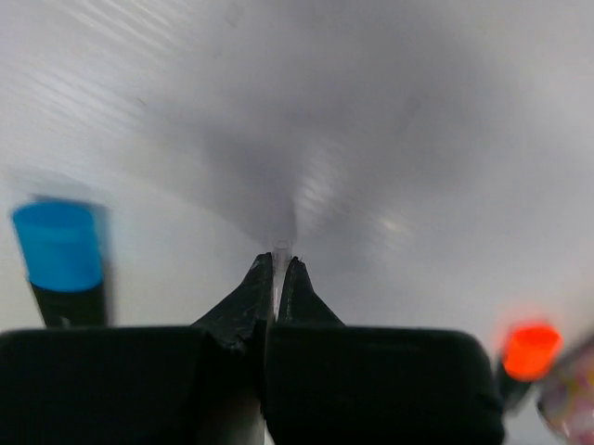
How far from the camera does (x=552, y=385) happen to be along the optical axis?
0.242 metres

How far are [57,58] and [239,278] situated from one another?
4.21 inches

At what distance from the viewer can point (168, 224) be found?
146mm

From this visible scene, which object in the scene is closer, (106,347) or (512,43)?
(106,347)

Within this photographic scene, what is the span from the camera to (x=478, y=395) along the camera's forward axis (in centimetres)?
3.1

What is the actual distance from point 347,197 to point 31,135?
11.3 centimetres

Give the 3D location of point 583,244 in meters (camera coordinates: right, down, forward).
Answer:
(0.139, 0.009, 0.175)

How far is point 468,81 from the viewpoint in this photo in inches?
4.74

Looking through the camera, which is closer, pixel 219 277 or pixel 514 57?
pixel 514 57

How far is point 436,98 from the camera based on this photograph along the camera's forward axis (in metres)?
0.123

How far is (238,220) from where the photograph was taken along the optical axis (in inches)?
5.83

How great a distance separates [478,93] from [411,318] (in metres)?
0.124

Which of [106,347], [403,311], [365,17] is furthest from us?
[403,311]

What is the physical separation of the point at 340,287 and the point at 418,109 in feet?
0.299

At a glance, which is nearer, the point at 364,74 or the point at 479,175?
the point at 364,74

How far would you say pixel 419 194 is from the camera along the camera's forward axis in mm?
148

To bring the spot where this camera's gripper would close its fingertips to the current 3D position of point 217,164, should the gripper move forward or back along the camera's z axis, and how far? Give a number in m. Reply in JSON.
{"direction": "back", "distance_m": 0.018}

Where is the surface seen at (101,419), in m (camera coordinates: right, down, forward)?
(-0.016, 0.016, 0.029)

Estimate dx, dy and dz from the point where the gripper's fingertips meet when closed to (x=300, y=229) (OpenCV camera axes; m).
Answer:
(0.007, -0.015, 0.005)

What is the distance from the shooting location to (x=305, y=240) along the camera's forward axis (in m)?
0.158

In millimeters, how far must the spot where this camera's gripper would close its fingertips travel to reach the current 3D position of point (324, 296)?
43

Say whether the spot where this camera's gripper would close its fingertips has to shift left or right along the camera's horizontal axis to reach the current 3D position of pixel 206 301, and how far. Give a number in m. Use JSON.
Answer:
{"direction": "left", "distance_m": 0.038}

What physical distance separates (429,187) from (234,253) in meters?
0.086

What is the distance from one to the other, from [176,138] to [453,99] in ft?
0.314

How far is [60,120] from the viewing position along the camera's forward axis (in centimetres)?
11.7

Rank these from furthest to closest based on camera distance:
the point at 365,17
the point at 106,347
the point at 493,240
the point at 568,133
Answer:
the point at 493,240 → the point at 568,133 → the point at 365,17 → the point at 106,347

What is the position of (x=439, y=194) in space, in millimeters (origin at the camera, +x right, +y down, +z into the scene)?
(58, -13, 149)
